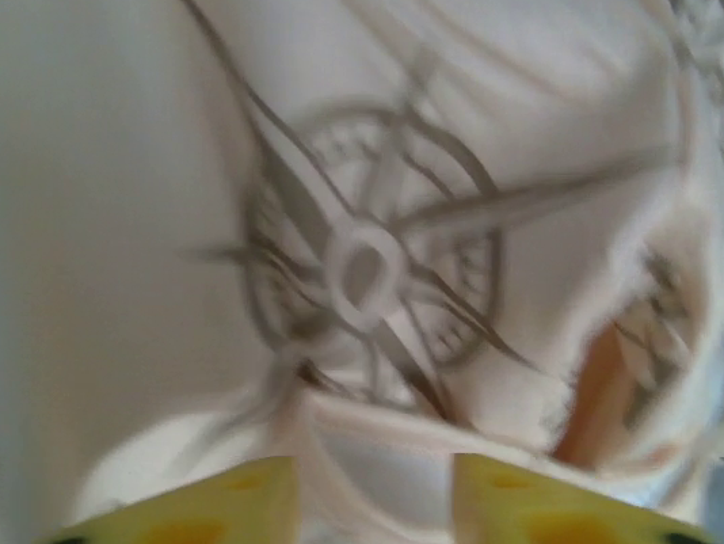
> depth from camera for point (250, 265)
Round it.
4 inches
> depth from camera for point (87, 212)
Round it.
3 inches
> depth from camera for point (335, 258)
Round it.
5 inches
